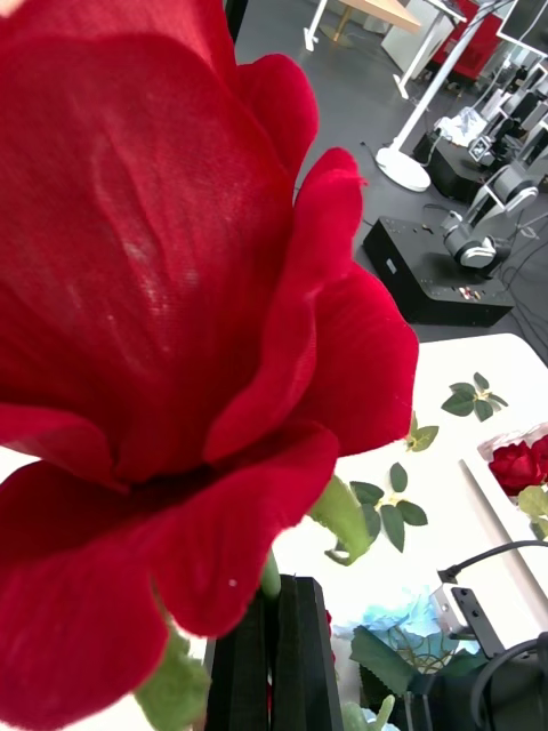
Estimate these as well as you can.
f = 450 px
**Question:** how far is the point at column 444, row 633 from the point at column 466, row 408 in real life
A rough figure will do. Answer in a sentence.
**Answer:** That's roughly 0.4 meters.

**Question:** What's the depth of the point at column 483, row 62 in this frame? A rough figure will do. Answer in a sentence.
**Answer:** It's 5.3 meters away.

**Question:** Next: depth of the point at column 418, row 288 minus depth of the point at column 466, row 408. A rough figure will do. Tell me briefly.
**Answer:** Roughly 1.3 meters.

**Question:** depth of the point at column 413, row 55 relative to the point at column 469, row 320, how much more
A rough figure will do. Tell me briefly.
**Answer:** Something like 2.5 meters.

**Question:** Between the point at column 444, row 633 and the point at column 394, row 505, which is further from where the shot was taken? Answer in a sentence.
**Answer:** That would be the point at column 394, row 505.

